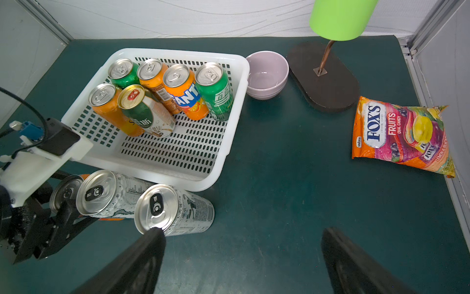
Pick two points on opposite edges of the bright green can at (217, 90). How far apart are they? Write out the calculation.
True size: about 5.8 cm
Endpoints: (203, 98), (229, 84)
Size in pixels = sqrt((229 - 203)^2 + (98 - 84)^2) = 30 px
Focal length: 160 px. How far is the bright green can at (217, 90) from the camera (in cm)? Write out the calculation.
Depth = focal length * true size / size in pixels = 160 * 5.8 / 30 = 30.9 cm
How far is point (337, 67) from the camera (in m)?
0.418
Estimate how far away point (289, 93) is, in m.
0.427
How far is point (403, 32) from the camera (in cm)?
44.2
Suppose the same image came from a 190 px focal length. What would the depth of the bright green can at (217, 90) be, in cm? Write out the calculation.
Depth = focal length * true size / size in pixels = 190 * 5.8 / 30 = 36.7 cm
